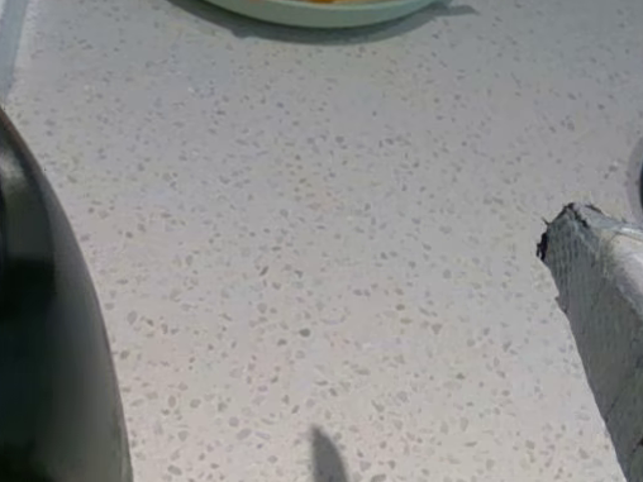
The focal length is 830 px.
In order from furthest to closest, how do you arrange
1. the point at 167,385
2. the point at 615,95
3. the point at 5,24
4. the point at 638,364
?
the point at 615,95
the point at 5,24
the point at 167,385
the point at 638,364

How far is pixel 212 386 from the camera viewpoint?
0.911ft

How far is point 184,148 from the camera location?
13.50 inches

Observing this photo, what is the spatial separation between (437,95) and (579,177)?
7.3cm

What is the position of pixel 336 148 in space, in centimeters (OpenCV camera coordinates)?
(0.5, -4.0, 36.6)

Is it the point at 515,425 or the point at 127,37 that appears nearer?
the point at 515,425

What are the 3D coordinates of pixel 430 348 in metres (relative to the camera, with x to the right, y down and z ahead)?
(0.039, 0.040, 0.313)

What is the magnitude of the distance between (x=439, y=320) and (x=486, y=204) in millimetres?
69

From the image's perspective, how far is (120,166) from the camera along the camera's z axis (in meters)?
0.328

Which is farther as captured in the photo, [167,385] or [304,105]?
[304,105]

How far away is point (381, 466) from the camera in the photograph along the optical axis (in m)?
0.278

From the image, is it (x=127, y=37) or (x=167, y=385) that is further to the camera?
(x=127, y=37)

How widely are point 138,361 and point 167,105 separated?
129 mm

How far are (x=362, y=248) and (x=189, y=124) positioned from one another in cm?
9.2

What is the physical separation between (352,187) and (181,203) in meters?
0.074

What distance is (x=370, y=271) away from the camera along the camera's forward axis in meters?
0.328

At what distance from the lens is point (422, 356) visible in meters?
0.310

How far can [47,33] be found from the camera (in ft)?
1.199

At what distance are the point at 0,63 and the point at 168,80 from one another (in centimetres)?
7.5

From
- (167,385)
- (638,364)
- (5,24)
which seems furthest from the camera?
(5,24)

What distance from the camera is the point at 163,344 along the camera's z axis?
0.282 meters

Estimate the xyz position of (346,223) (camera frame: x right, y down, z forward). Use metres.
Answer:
(0.009, -0.007, 0.341)

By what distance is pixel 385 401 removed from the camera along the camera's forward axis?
29.3 centimetres
